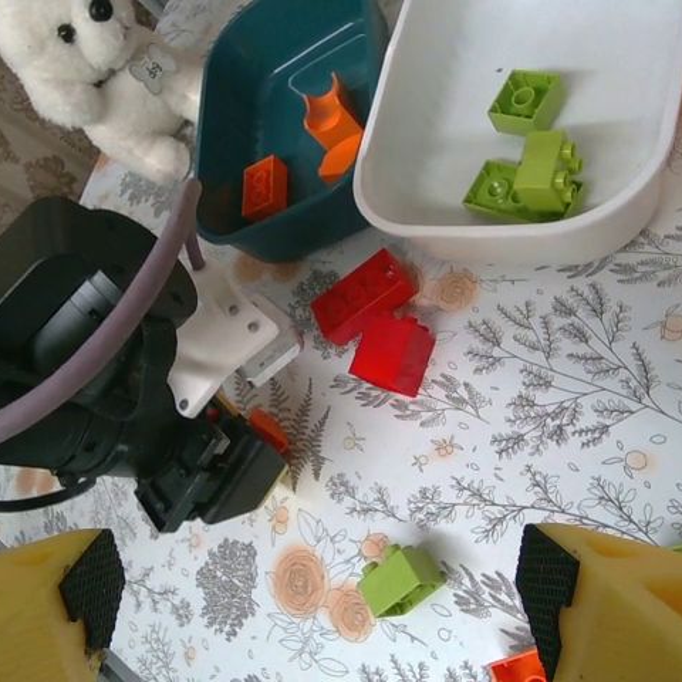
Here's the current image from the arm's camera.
Prompt: Would the gripper have to move left or right to meet the white container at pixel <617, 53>? Tell me briefly.
Response: right

Prompt: sideways and vertical correction to aim the gripper at the light green lego at pixel <392, 586>? Tell me briefly.
Response: Move 3.9 cm to the right and 15.5 cm down.

Prompt: How far is the fingertip position from the orange lego at pixel <267, 176>? Tell me briefly.
Response: About 39.9 cm straight-line.

Prompt: How far forward is the white container, measured from the fingertips along where the gripper points? Tell me briefly.
Response: Roughly 29.9 cm ahead of the tips.

Prompt: How far forward must the end effector still travel before its fingertips draw level with the light green lego at pixel <392, 586>? Tell me briefly.
Response: 12.7 cm from the fingertips.

